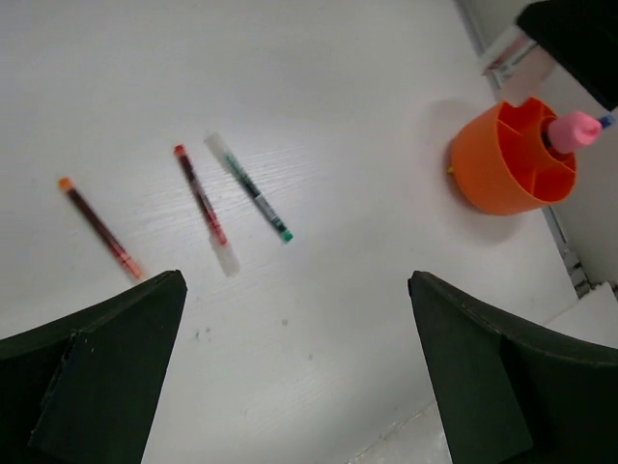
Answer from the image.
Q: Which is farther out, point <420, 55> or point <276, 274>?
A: point <420, 55>
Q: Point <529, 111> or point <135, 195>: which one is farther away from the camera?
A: point <529, 111>
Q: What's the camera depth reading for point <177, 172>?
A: approximately 383 mm
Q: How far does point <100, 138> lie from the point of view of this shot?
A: approximately 361 mm
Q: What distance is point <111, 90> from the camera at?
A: approximately 374 mm
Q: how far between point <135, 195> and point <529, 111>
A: approximately 497 mm
